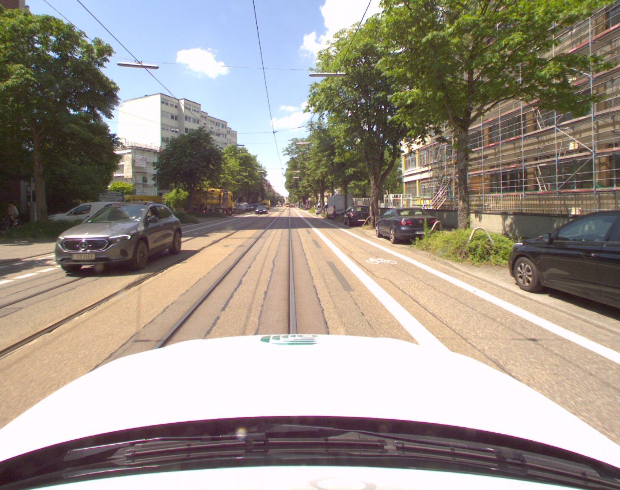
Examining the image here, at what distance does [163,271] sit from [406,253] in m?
7.28

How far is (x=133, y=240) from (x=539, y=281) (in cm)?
833

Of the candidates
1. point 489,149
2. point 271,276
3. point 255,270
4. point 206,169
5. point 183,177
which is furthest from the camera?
point 183,177

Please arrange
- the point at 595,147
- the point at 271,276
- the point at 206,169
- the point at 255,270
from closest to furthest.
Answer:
the point at 271,276
the point at 255,270
the point at 595,147
the point at 206,169

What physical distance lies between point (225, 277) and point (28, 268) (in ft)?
18.1

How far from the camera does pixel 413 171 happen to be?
51.3m

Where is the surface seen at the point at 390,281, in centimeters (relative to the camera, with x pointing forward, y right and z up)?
(715, 152, -68)

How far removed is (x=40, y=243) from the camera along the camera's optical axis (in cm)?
1414

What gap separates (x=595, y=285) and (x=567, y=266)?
0.58 metres

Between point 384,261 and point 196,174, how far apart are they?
35326mm

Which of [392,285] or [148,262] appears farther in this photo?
[148,262]

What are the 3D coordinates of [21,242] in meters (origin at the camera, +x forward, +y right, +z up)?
(14.58, -12.58, 0.11)

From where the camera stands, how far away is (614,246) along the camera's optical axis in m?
4.86

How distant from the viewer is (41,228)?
16.2 metres

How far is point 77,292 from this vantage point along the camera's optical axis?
6209mm

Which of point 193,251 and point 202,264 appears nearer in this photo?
point 202,264

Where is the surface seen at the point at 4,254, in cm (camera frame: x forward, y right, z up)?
(1137, -1038, -33)

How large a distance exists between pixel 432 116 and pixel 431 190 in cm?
3079

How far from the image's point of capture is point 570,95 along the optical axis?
8.86m

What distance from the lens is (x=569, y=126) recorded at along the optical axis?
22.0m

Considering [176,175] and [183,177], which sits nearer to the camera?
[176,175]

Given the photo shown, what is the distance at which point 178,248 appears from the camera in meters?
11.5

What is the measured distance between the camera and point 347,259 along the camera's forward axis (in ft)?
32.5
